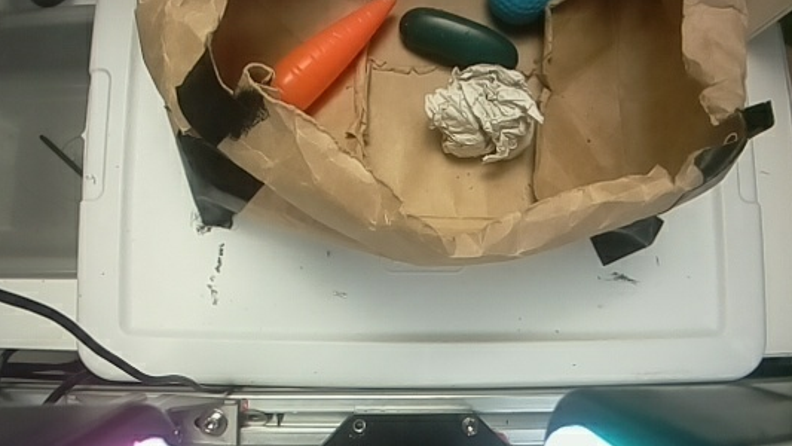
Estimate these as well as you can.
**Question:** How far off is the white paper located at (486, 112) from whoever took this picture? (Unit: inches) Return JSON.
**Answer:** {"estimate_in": 10}

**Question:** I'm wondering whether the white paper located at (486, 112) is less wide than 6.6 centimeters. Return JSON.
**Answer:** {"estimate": true}

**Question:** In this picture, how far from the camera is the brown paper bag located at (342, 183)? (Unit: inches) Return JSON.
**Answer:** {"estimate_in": 6}

